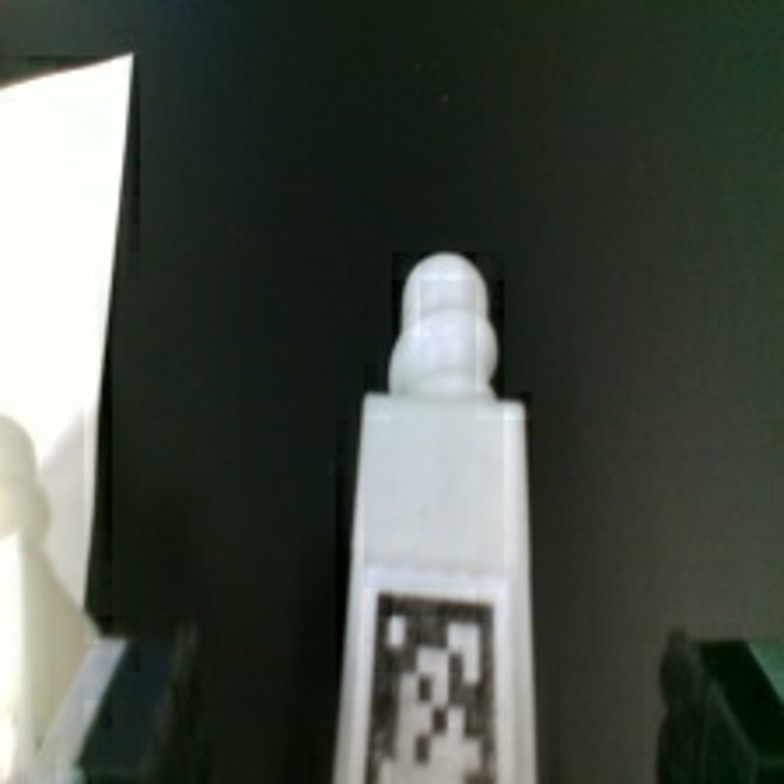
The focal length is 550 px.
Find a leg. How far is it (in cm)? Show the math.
Pixel: (442, 526)
Edges: (355, 518), (526, 518)
Span in pixels = 526 − 355 = 171 px
Actual span ≈ 2.9 cm
Distance = focal length × actual span ÷ span in pixels = 550 × 2.9 ÷ 171 = 9.3 cm
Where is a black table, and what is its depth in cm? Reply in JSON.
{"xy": [596, 211], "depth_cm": 15.8}
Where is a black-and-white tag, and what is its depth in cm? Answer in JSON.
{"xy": [435, 694], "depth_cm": 8.4}
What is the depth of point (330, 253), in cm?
15.7
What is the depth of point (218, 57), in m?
0.188
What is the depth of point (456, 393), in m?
0.107
